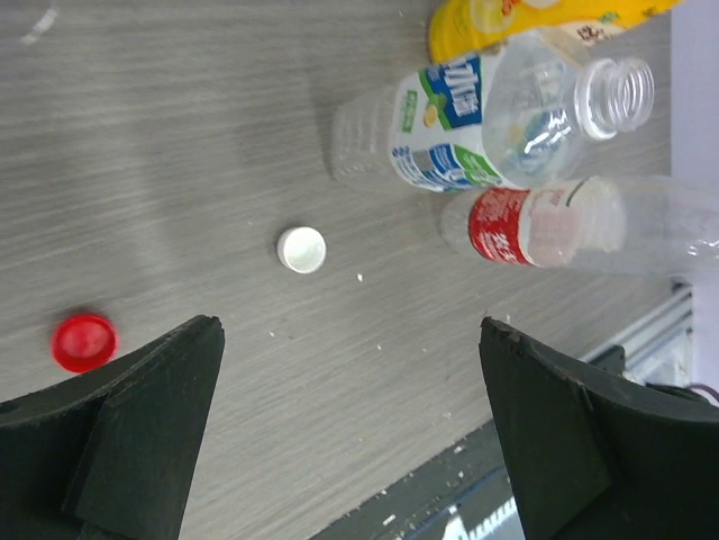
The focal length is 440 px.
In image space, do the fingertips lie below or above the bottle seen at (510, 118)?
Below.
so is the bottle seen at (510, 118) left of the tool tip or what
No.
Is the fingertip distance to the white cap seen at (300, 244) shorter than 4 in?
No.
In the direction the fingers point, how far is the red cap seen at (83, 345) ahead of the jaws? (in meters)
Around 0.043 m.
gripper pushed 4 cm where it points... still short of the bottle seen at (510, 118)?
Yes.
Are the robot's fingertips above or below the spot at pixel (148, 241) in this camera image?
Below.
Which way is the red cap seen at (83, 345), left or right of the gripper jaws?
Left.
